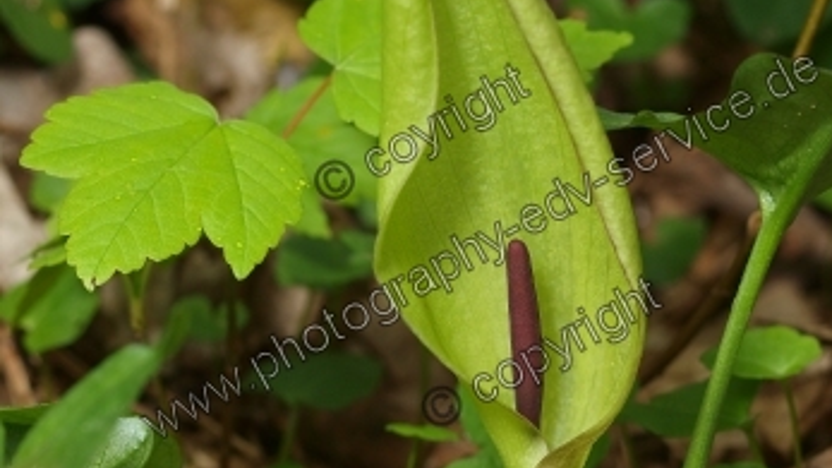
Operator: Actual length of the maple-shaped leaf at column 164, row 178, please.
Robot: 0.050m
